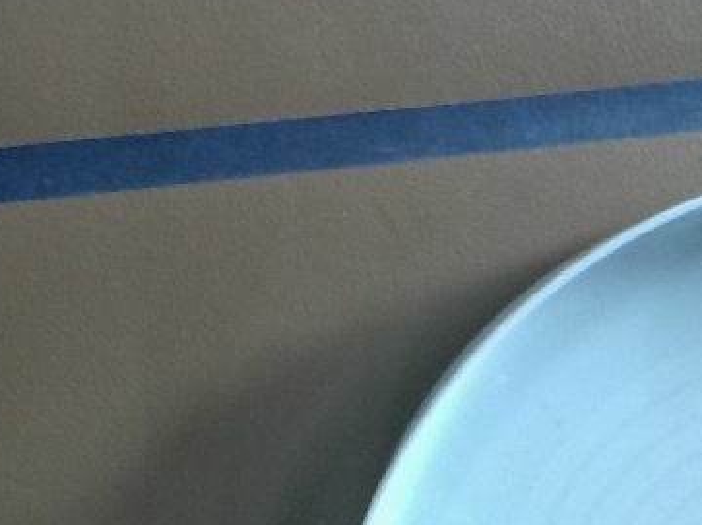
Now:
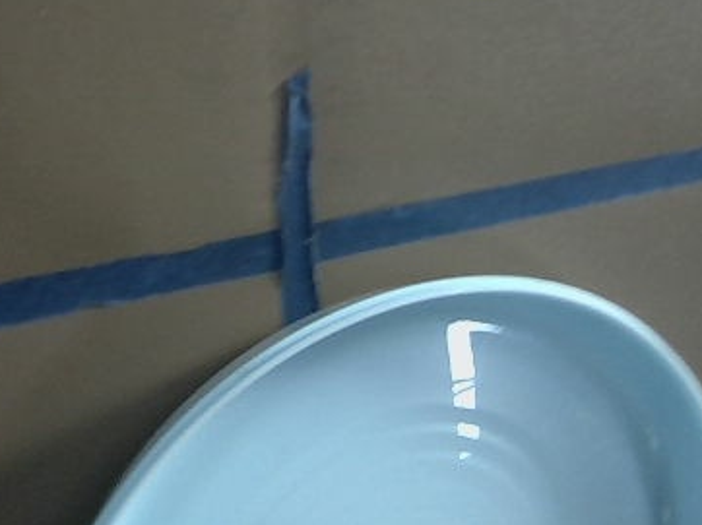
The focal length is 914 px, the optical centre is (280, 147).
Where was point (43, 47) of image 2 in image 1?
out of view
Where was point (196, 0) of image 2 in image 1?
out of view
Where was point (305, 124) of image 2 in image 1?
out of view
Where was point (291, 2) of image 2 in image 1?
out of view
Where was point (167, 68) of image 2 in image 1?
out of view
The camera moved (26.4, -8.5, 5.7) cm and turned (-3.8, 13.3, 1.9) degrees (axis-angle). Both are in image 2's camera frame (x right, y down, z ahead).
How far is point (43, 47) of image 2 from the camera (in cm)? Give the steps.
Match in image 1: out of view, so can't triangulate
Estimated depth ≈ 18.5 cm
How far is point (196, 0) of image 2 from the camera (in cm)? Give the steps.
Match in image 1: out of view, so can't triangulate
Estimated depth ≈ 19.5 cm
